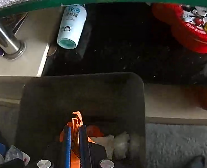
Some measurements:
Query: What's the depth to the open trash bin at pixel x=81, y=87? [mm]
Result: About 248 mm.
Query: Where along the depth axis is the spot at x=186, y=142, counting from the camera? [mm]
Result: Looks like 404 mm.
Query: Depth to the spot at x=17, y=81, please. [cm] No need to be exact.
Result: Close to 31 cm.
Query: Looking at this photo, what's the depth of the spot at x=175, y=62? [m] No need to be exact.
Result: Depth: 0.27 m.
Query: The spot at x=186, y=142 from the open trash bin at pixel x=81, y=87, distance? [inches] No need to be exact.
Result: They're about 13 in apart.
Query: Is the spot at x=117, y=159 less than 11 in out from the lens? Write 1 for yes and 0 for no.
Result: 1
